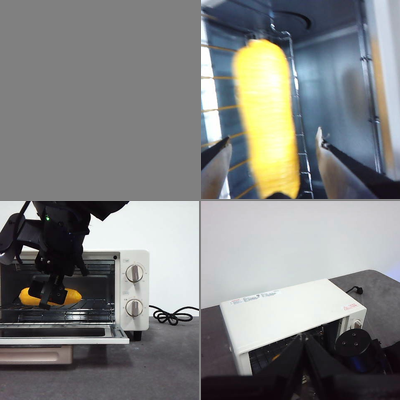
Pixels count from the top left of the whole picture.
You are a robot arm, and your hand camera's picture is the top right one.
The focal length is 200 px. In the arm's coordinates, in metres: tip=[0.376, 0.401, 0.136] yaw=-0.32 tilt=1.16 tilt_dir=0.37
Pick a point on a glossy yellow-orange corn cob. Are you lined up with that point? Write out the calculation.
Glossy yellow-orange corn cob: pixel (265, 118)
Spot straight below the gripper: (274, 142)
Error right in the picture ≈ 0.000 m
Error up in the picture ≈ 0.017 m
Picture right, in the arm's axes = (cos(yaw), sin(yaw)) = (cos(-0.32), sin(-0.32)) = (0.949, -0.315)
Picture up, in the arm's axes = (-sin(yaw), cos(yaw)) = (0.315, 0.949)
Move = error right × picture right + error up × picture up = 0.000 × (0.949, -0.315) + 0.017 × (0.315, 0.949) = (0.005, 0.016) m
Goal = tip + move = (0.376, 0.401) + (0.005, 0.016) = (0.381, 0.417) m
Length of the move = √(0.005² + 0.016²) = 0.017 m
Lined up (within 0.02 m)? 0.017 < 0.02, so yes
